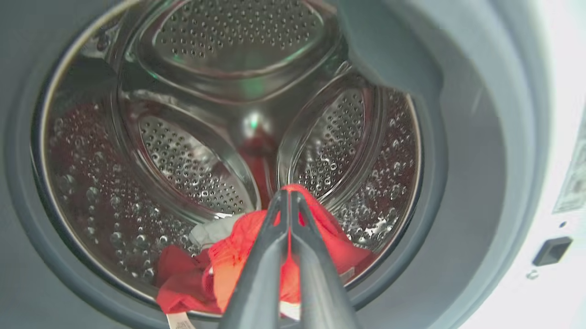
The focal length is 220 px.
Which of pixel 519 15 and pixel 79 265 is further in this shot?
pixel 79 265

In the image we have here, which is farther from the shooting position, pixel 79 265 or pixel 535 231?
pixel 79 265

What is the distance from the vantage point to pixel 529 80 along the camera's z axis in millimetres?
73

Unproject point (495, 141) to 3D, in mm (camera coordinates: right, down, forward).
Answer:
(81, -14, 87)

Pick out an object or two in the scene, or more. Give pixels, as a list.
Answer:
- red clothes (229, 260)

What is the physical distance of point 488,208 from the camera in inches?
4.06

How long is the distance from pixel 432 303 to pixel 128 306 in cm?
24.6

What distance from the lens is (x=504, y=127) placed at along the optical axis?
8.1 cm

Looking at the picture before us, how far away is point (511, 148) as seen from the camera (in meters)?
0.084

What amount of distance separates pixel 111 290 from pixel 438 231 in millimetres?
269

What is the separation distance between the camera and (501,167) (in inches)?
3.54

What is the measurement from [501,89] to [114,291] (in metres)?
0.297

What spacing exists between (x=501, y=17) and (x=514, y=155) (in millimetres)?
52

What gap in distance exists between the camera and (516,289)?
14.0 cm

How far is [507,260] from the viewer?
0.125 meters

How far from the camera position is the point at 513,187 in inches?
3.68

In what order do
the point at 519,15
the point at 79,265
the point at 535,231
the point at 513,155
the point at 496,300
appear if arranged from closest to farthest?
1. the point at 519,15
2. the point at 513,155
3. the point at 535,231
4. the point at 496,300
5. the point at 79,265

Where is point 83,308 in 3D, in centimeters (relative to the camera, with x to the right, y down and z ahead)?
(-16.6, 10.5, 16.4)
